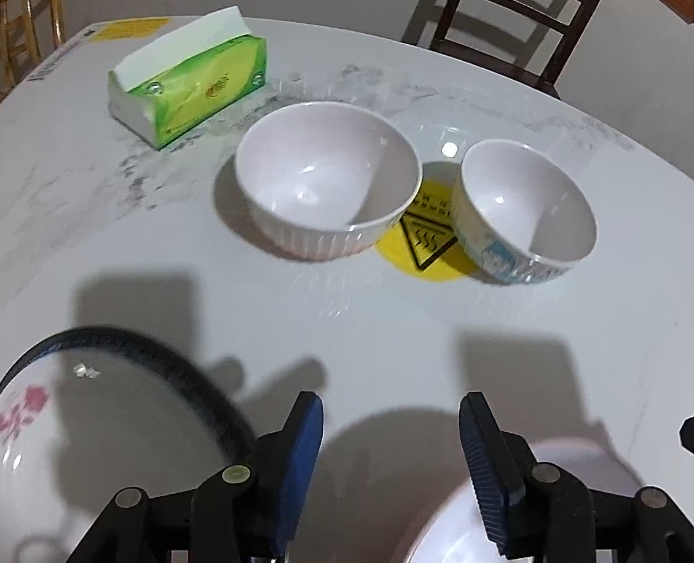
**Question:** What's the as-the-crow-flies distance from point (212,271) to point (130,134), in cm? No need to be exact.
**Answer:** ~19 cm

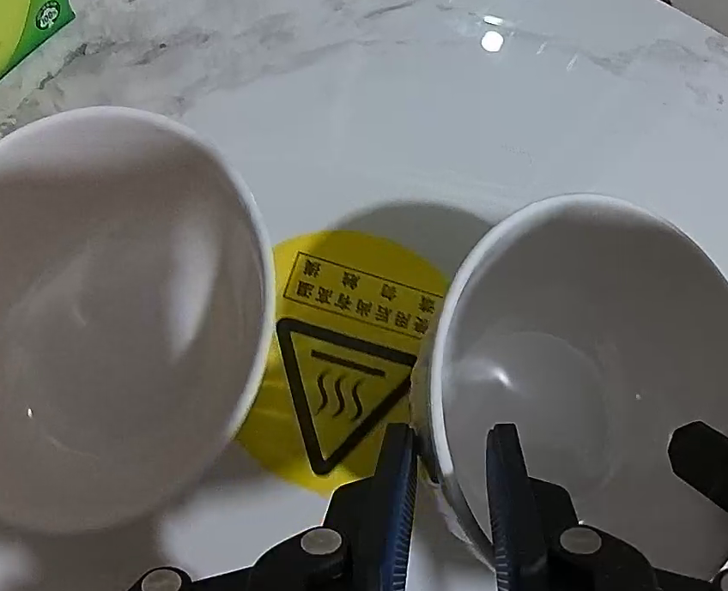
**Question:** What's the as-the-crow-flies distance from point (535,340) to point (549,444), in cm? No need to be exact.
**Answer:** ~4 cm

